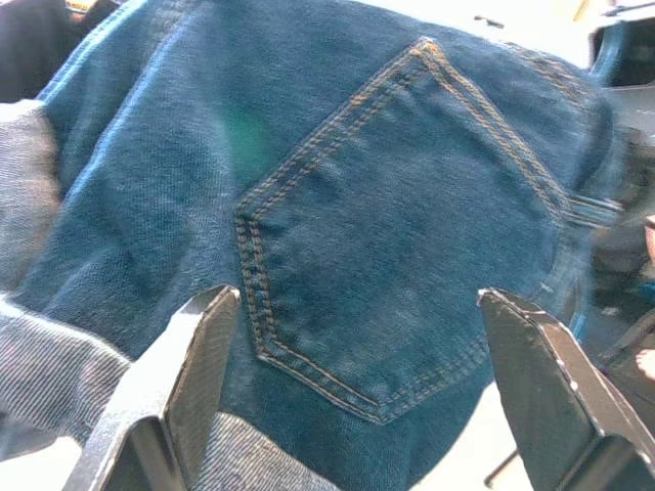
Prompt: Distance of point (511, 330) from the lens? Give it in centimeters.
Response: 9.4 centimeters

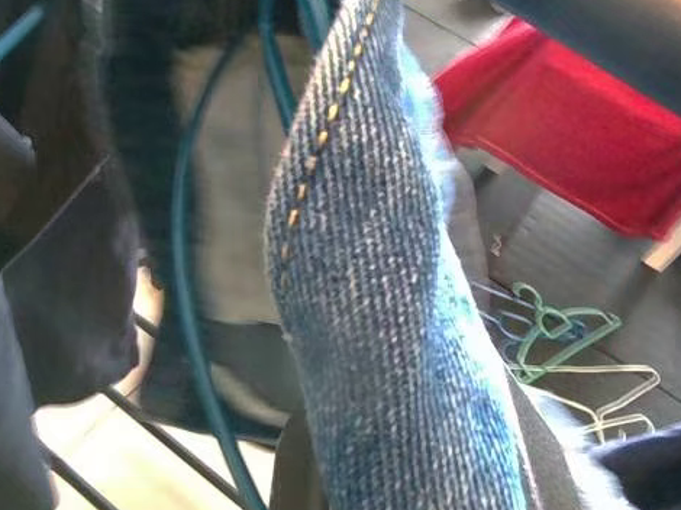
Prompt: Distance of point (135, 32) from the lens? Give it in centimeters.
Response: 14.7 centimeters

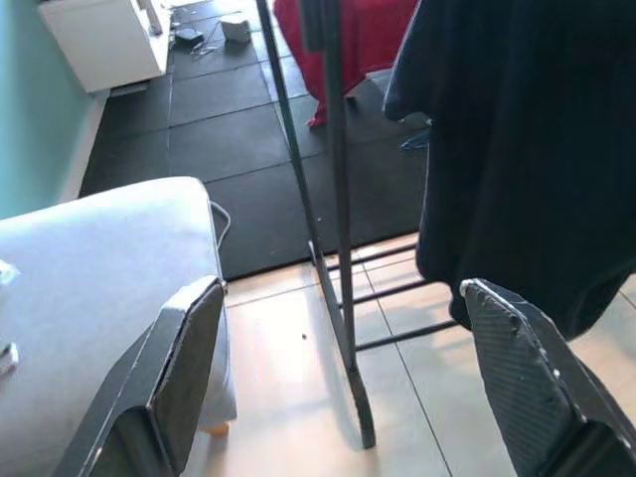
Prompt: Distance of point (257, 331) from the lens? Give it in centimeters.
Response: 91.1 centimeters

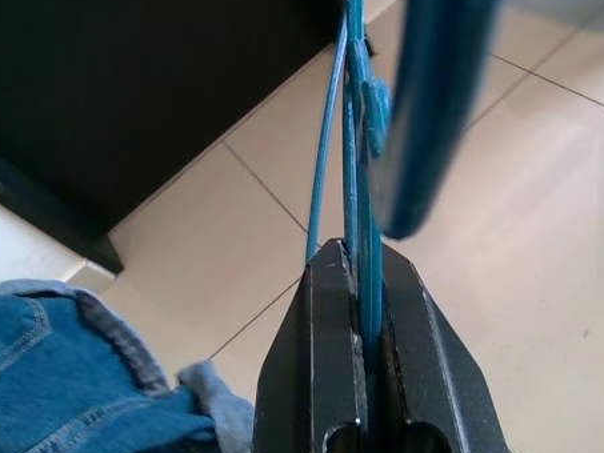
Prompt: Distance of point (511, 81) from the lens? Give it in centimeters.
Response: 98.6 centimeters

